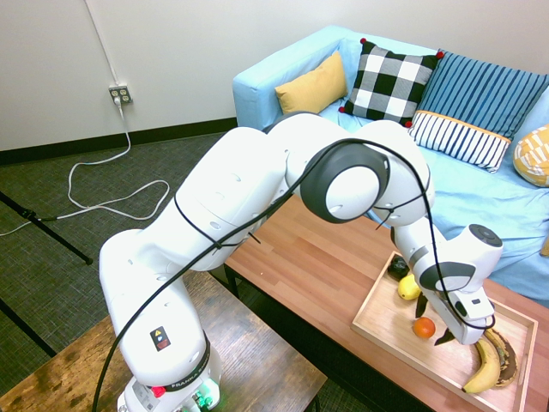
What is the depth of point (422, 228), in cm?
72.6
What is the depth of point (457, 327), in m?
0.760
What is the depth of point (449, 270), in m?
0.650
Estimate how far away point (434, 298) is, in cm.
83.2
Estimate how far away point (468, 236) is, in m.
0.670
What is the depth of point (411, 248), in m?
0.712
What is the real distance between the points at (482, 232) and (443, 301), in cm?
21.7
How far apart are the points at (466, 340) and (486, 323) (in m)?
0.056
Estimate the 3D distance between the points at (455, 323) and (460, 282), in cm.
15.7
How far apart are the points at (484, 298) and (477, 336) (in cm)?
8.4
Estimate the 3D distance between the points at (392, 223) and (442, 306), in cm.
39.3
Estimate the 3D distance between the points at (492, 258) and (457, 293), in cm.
11.1
